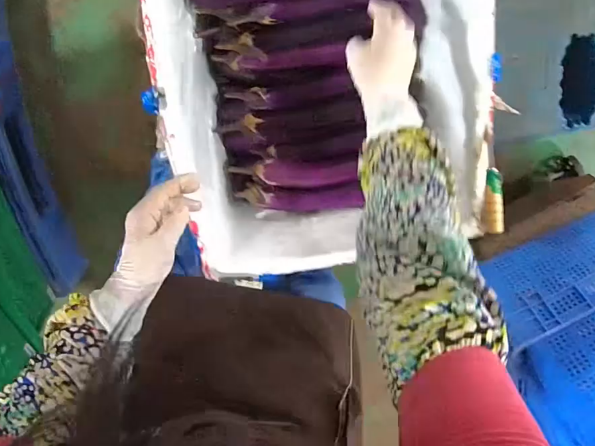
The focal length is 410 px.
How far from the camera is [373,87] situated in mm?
415

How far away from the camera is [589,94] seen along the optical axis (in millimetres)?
817

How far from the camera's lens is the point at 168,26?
45.6 centimetres

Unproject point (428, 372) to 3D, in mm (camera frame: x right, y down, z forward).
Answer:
(95, 117, 289)

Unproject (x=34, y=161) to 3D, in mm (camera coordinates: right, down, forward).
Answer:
(-688, -128, 896)

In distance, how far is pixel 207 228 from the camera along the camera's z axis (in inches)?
24.17

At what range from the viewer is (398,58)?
0.422 m

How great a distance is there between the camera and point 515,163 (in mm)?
1068

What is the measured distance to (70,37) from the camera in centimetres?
85.6

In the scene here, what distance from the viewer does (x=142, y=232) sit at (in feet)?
1.279

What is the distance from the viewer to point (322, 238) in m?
0.690
